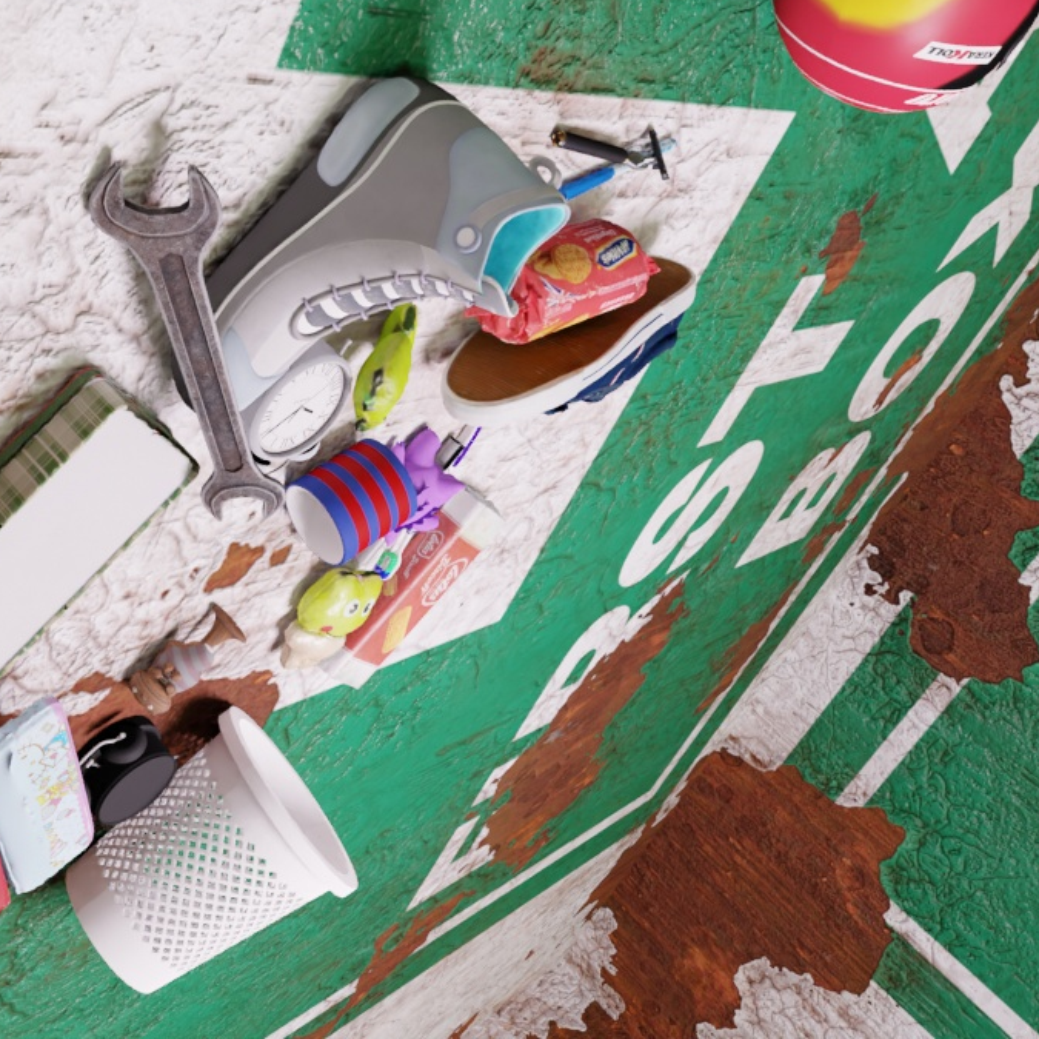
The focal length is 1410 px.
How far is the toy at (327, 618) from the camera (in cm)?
126.3
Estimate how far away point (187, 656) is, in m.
1.109
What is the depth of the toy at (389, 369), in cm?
102.7
